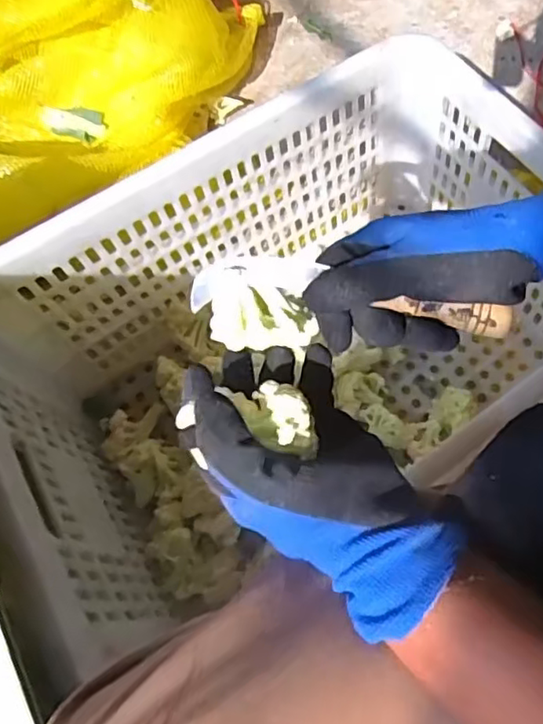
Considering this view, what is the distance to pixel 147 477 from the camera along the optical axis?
734 mm

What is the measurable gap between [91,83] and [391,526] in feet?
2.69

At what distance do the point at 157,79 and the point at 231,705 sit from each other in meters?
0.74

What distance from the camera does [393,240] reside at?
32.6cm

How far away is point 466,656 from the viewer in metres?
0.28

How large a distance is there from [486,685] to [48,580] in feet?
0.99

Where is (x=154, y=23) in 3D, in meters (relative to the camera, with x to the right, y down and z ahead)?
(-0.158, -0.446, 0.764)

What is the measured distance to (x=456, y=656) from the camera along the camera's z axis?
27.9cm

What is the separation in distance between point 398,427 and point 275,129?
0.35m

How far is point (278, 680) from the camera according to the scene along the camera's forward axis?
295 mm

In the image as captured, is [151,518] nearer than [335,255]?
No

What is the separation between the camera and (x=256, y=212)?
0.69 meters

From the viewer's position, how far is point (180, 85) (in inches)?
32.14

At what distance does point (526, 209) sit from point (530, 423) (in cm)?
11.5

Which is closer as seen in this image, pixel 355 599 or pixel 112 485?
pixel 355 599

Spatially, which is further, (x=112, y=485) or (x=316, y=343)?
(x=112, y=485)

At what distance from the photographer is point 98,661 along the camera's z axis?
455 millimetres

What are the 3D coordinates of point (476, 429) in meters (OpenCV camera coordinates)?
(0.144, 0.044, 0.437)

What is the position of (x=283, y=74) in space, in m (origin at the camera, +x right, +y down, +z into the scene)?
(0.017, -0.478, 0.960)

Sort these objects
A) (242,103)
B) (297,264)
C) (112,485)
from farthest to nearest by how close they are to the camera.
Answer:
(242,103), (297,264), (112,485)

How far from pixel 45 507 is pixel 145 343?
28.7 cm

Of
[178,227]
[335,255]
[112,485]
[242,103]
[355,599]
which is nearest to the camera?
[355,599]

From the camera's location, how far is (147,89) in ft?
2.62
